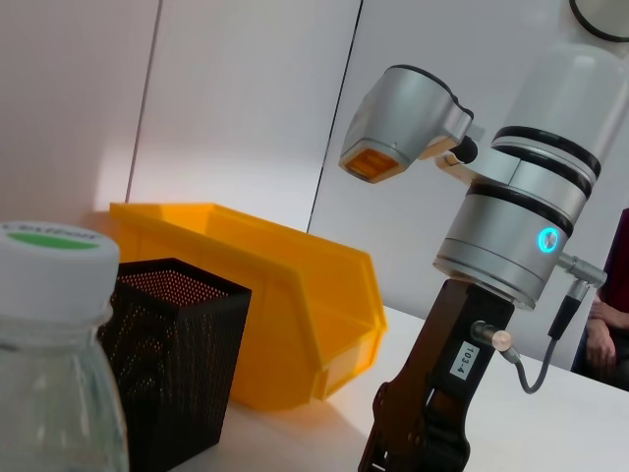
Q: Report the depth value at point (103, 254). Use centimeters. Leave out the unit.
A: 14.9
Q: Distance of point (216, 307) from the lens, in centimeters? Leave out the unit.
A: 35.4
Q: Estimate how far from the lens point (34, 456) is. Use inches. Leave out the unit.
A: 5.6
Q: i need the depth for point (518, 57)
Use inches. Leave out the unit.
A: 30.6
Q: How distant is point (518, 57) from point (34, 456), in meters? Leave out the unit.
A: 0.772
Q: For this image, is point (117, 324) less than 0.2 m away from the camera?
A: Nope
